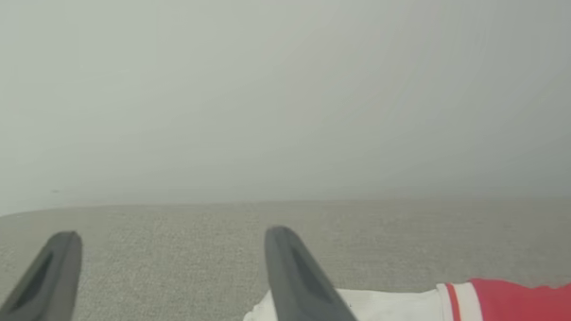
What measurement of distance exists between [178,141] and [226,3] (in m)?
0.18

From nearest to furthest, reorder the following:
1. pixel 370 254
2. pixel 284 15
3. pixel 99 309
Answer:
pixel 99 309 < pixel 370 254 < pixel 284 15

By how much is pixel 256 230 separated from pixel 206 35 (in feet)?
0.90

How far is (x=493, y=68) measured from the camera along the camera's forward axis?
57.1 cm

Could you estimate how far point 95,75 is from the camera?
1.880 feet

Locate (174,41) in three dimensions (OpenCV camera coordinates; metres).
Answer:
(-0.134, -0.144, 0.556)

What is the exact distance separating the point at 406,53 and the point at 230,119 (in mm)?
214

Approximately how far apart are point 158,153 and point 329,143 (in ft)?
0.74

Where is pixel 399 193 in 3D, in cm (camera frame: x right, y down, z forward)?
(14.2, 4.3, 63.0)

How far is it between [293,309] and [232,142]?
533mm

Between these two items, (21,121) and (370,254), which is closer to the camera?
(370,254)

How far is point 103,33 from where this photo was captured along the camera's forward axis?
0.55m

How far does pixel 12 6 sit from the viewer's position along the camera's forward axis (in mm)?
538

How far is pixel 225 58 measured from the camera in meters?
0.56

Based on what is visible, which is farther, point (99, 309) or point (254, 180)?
point (254, 180)

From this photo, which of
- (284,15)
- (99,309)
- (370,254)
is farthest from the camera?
(284,15)

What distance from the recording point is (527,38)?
1.833 feet

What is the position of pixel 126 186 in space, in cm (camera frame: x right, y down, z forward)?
(-22.8, 3.6, 63.6)

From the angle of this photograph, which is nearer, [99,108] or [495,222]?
[495,222]

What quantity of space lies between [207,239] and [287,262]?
0.30 m

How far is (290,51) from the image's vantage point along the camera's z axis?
1.843 feet

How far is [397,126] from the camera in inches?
23.52

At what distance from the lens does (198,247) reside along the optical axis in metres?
0.36
